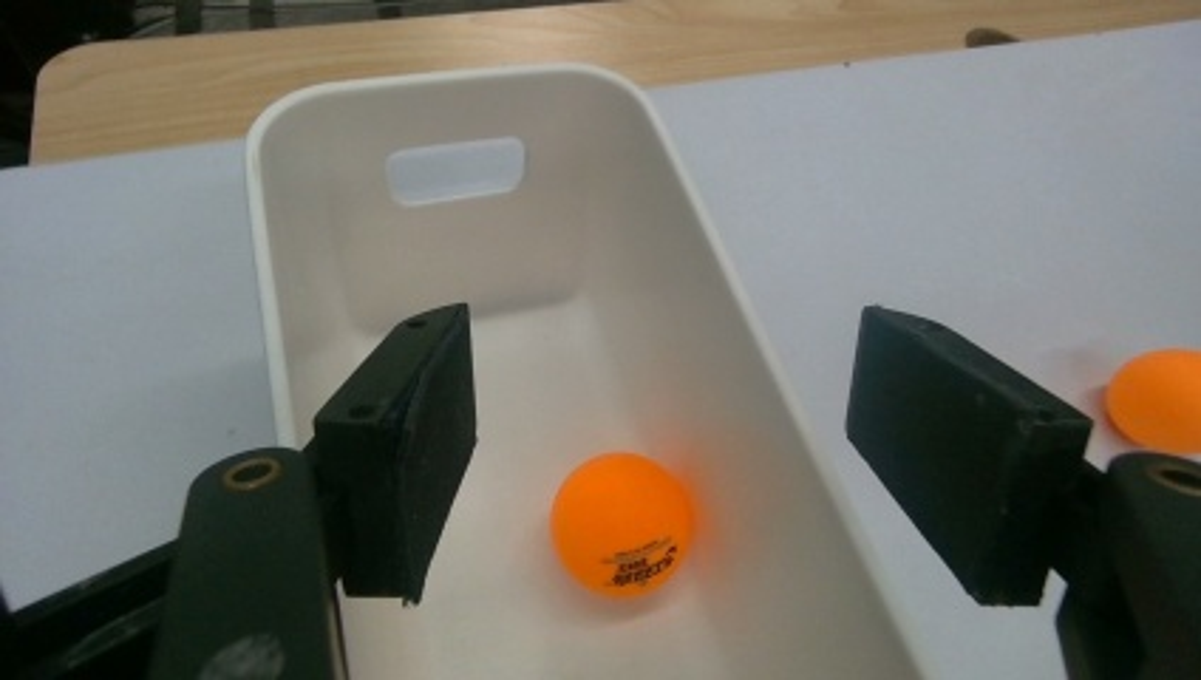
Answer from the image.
Question: Grasp planning: width of the orange ball located at x=624, y=508, in inches? Reply in plain English.
Answer: Best guess: 1.6 inches.

Question: Can you tell how far the orange ball located at x=624, y=508 is from the camera, in inches? Reply in plain English.
Answer: Depth: 6.9 inches.

